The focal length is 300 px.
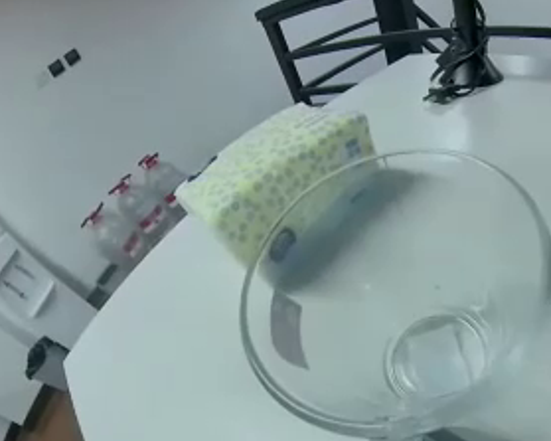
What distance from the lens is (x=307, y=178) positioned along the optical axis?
0.208m

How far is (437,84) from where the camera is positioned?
1.366 feet

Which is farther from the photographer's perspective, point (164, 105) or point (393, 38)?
point (164, 105)

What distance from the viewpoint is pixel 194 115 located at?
245.0 centimetres

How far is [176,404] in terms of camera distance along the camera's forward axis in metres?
0.195

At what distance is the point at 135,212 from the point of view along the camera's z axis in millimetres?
2196

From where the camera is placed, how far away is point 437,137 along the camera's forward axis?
0.291 meters

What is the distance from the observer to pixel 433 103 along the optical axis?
36.4cm

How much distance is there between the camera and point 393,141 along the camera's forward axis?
1.048 ft

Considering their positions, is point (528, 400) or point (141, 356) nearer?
point (528, 400)

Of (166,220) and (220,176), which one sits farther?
(166,220)

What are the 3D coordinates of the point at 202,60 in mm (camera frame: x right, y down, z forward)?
(-606, -1198, 2371)

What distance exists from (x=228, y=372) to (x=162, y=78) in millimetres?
2485

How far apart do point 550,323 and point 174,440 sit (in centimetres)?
24.2

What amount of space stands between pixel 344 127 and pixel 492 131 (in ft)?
0.596

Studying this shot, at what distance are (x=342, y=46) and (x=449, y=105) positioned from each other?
941 millimetres

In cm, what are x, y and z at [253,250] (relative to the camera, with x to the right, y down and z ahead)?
(-1.4, 1.9, 20.3)

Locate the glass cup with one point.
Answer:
(397, 285)
